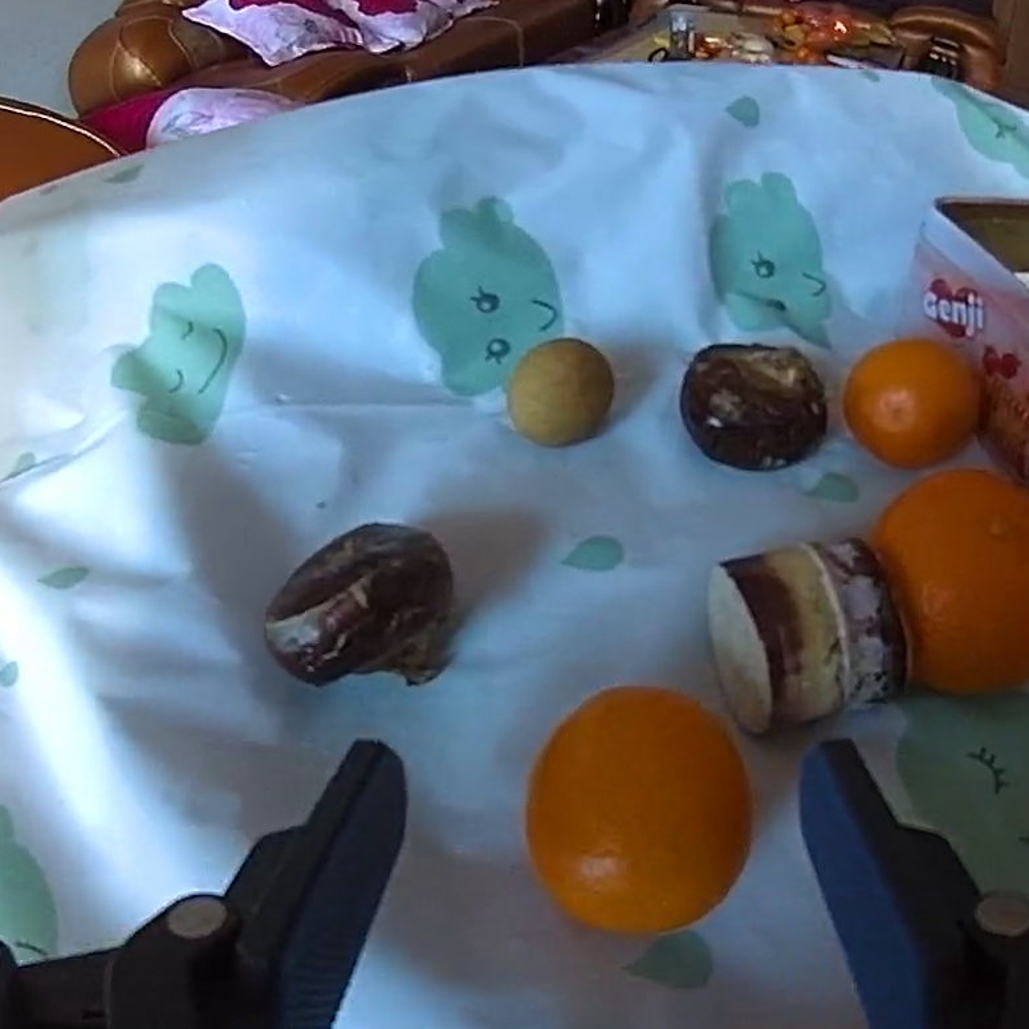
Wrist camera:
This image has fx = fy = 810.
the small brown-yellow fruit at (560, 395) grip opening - 2.7cm
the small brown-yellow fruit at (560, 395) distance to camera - 20.0cm
